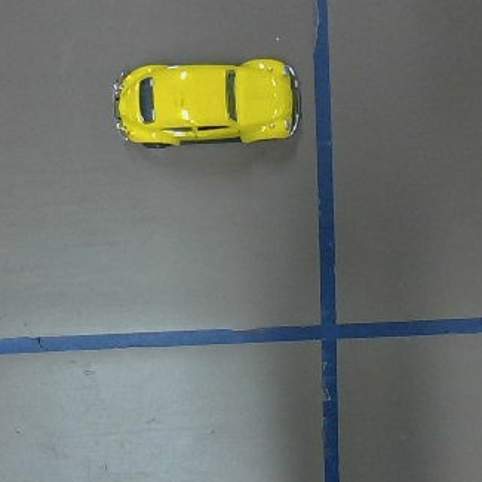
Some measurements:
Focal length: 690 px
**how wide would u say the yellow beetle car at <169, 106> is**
Around 1.8 in

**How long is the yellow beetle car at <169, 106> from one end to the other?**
Around 4.5 in

